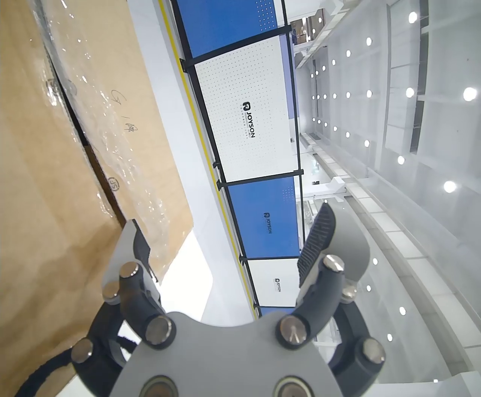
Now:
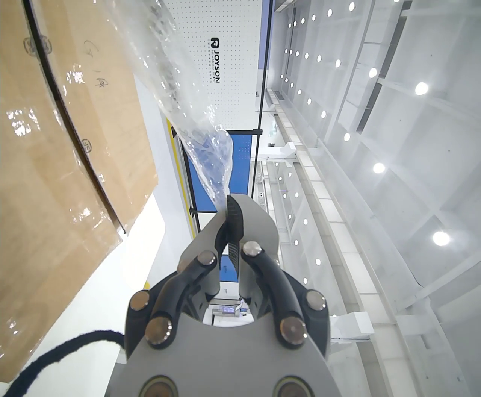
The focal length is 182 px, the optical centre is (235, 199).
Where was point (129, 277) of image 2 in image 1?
hidden
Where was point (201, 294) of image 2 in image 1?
on the gripper
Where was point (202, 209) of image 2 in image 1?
[251, 257]
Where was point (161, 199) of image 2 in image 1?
[212, 251]
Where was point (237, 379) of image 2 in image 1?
on the gripper
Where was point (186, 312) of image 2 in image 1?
on the gripper
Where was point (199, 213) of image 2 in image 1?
[249, 261]
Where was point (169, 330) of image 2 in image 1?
on the gripper
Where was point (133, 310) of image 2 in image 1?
on the gripper
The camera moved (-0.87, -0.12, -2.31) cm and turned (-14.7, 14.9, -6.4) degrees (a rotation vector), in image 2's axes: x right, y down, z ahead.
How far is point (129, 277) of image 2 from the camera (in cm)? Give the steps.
In image 1: hidden, so can't triangulate
Depth by eye: about 48.2 cm
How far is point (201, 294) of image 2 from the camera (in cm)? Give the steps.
In image 1: it moves with the camera, so can't triangulate
Depth by eye: about 8.0 cm
